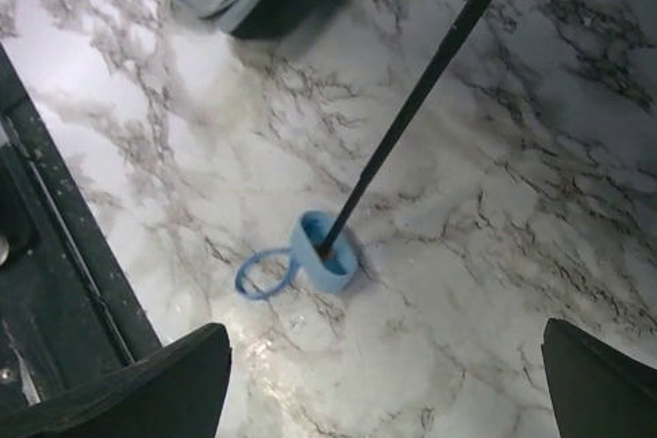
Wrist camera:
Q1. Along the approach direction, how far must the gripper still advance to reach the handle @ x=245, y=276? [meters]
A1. 0.159 metres.

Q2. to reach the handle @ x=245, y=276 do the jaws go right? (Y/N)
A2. N.

